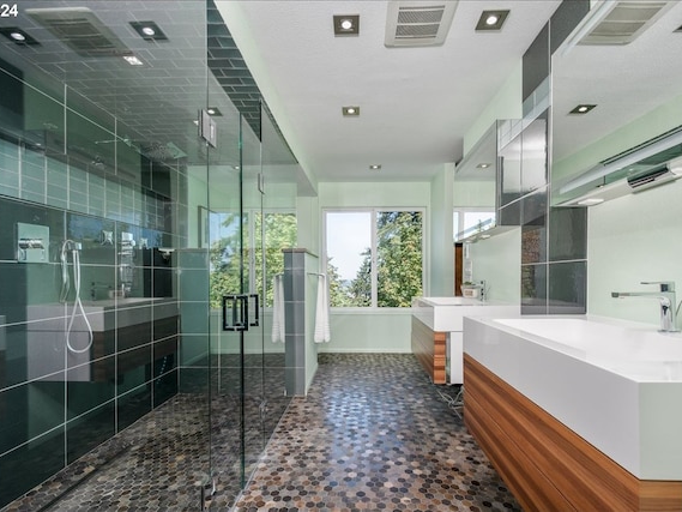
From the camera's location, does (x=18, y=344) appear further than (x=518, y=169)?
No

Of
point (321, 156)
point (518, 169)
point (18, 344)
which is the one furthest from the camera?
point (321, 156)

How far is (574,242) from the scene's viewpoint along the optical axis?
2.05 metres

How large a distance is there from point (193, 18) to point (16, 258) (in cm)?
136

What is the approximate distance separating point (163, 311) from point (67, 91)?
1.40 m

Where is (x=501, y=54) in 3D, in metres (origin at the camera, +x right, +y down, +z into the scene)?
(1.01, -1.26, 2.33)

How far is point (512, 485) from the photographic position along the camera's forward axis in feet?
5.16

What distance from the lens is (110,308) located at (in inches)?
93.6

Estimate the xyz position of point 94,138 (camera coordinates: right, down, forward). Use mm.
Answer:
(-1445, -688, 2210)

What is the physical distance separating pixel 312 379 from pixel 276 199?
205 centimetres

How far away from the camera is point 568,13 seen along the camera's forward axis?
1837 millimetres

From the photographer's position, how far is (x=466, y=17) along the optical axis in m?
2.00

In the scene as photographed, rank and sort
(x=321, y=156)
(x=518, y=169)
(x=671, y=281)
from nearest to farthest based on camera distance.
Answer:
(x=671, y=281) < (x=518, y=169) < (x=321, y=156)

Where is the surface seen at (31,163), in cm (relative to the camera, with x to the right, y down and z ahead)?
(-150, -45, 184)

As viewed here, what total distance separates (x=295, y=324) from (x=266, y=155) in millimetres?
1530

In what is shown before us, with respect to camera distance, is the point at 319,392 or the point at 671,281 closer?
the point at 671,281

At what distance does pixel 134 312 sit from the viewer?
253 cm

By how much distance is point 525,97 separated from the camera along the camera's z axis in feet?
7.60

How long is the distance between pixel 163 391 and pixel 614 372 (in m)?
2.44

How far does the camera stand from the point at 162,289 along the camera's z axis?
8.48ft

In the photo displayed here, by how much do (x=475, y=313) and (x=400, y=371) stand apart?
1518 mm

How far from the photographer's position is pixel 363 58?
2412mm

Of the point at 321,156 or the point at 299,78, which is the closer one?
the point at 299,78
